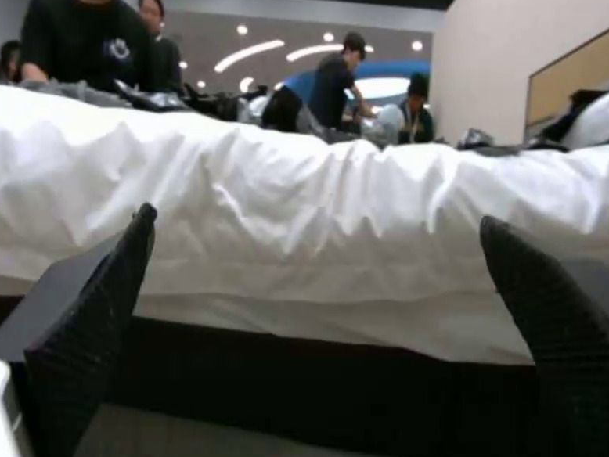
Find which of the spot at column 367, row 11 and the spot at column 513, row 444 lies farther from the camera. the spot at column 367, row 11
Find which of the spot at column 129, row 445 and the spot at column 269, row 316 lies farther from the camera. the spot at column 129, row 445
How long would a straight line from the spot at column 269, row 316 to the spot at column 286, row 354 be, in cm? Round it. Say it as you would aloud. six centimetres
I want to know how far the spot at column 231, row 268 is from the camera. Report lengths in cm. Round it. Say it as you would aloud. forty-nine centimetres
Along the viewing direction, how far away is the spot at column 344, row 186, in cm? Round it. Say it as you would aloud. fifty-one centimetres
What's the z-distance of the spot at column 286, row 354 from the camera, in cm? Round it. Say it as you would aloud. fifty-four centimetres
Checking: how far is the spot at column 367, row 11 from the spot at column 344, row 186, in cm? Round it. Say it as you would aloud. four hundred ninety centimetres
